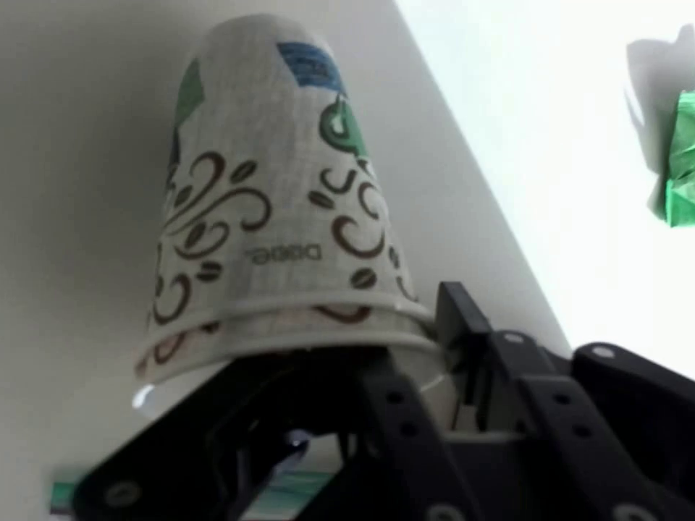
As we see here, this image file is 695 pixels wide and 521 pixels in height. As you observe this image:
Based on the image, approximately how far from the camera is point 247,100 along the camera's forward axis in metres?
0.154

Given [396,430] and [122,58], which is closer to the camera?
[396,430]

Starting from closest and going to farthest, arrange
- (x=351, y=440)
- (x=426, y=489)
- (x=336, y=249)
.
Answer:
(x=426, y=489) → (x=351, y=440) → (x=336, y=249)

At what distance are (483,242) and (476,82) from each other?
0.089m

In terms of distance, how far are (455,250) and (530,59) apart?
12.3 cm

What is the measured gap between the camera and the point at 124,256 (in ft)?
0.689

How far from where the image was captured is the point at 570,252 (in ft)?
1.157

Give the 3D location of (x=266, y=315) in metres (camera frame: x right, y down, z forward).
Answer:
(-0.019, 0.013, 0.121)

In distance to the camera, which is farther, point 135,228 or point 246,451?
point 135,228

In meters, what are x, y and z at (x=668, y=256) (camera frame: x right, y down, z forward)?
(0.234, -0.003, 0.408)

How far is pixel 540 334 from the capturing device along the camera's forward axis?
344mm

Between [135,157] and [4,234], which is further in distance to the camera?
[135,157]

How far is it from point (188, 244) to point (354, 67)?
0.159m

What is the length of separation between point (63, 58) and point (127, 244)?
0.074 metres

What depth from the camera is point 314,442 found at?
26.0cm

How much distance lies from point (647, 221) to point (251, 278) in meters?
0.356

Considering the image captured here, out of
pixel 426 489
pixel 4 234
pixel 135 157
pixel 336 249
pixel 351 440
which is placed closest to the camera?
pixel 426 489

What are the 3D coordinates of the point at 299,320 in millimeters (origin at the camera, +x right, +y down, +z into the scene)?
(-11, 14, 121)

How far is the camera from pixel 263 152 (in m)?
0.143

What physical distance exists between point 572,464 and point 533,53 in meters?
0.293

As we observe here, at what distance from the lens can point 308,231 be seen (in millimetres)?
132

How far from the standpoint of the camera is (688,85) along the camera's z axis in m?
0.404

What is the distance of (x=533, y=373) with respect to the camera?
11.2cm
